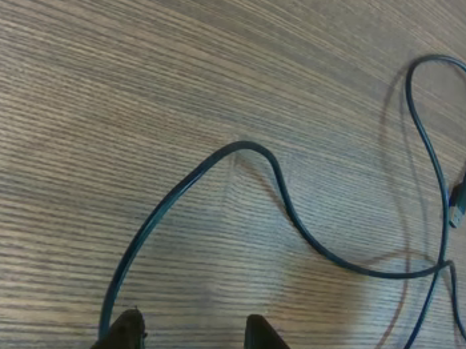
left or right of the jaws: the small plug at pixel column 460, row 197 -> right
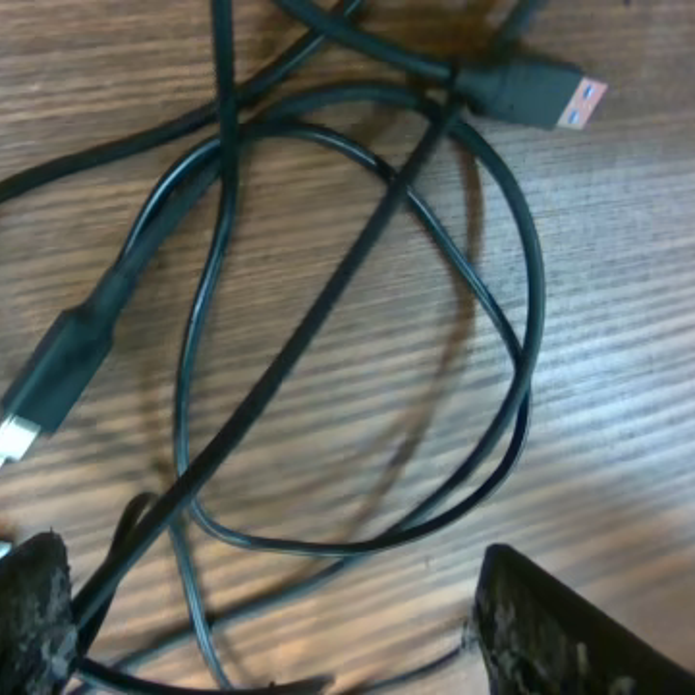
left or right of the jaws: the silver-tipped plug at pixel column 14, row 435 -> left
